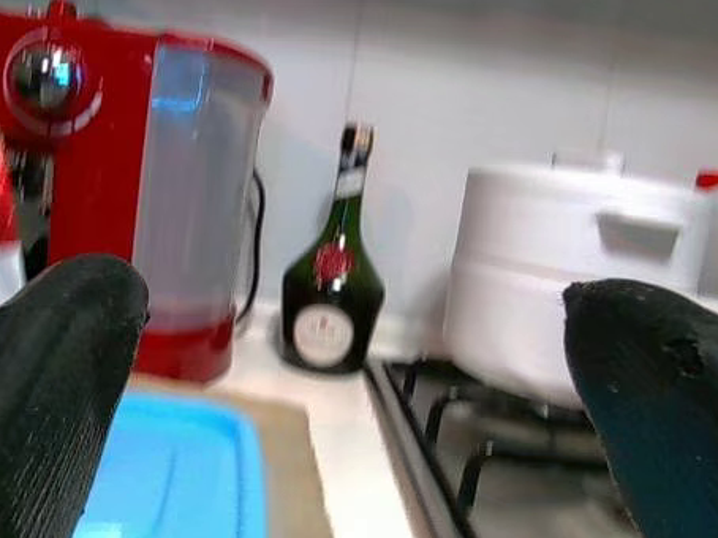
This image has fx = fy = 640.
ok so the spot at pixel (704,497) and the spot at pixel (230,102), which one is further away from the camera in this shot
The spot at pixel (230,102)

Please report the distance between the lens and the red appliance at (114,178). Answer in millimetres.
451 millimetres

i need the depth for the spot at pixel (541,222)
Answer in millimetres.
476 millimetres

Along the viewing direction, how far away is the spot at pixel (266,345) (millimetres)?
636 millimetres

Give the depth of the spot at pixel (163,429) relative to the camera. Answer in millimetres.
240 millimetres

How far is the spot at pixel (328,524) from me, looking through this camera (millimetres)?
340 millimetres

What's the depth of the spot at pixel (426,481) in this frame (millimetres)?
394 millimetres

